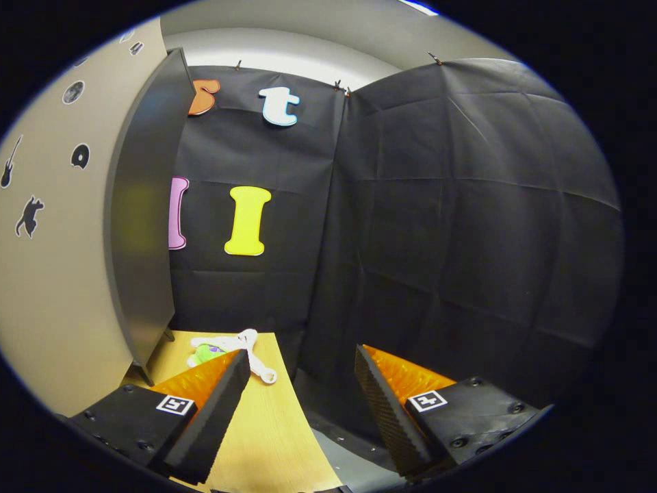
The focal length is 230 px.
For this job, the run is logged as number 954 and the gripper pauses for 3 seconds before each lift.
The spot seen at (140, 219) is how far from the black cloth wall seen at (462, 226)? No need to be exact.
Answer:
About 77 centimeters.
Depth to pixel (402, 311), please. No need to be exact.
Answer:
About 65 centimeters.
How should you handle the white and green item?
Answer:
Grip it gently and lift slowly
Looking at this photo, what's the depth of the black cloth wall seen at (462, 226)? No need to be exact.
Answer:
About 51 centimeters.
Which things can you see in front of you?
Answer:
I can see a wooden table with a white and green item on it, black sheets, colourful letter shapes, a dark panel and a pale wall with stickers.
Report the depth value at pixel (285, 238). No need to be exact.
Answer:
About 91 centimeters.
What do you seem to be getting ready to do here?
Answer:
Pick something up from the table
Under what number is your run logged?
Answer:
The run is logged as number 954.
